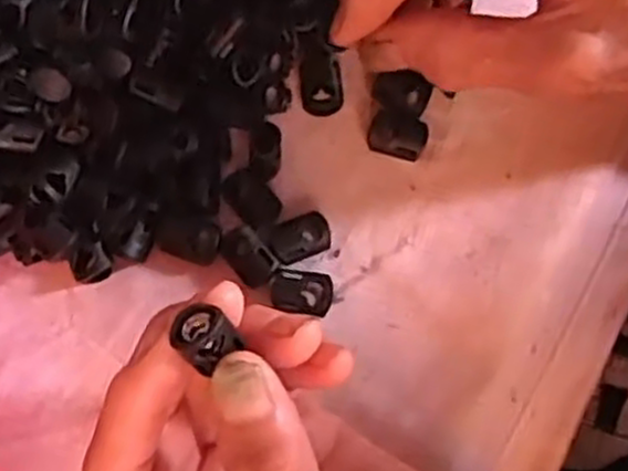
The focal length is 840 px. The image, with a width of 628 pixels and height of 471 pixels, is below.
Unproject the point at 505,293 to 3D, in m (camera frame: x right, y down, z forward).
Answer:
(0.064, 0.020, 0.283)

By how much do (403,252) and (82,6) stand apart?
128 mm

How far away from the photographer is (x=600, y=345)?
30.6cm

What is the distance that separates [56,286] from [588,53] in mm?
177

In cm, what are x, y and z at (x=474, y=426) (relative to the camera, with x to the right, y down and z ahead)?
(5.2, 6.2, 27.5)

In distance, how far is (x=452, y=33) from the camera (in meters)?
0.238

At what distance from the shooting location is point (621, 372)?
40.3cm

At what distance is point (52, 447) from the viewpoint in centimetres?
26.1

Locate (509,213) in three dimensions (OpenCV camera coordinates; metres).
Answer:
(0.066, -0.007, 0.287)

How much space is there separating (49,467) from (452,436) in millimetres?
127

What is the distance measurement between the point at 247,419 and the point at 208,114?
4.49 inches

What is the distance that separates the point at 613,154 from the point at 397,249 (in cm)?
8.8

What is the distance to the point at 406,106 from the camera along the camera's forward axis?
11.43 inches

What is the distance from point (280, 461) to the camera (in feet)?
0.636

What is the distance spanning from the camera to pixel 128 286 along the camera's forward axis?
0.275 m

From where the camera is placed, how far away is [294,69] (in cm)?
29.4

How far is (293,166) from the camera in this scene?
288 mm

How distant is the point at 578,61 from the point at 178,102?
4.83 inches
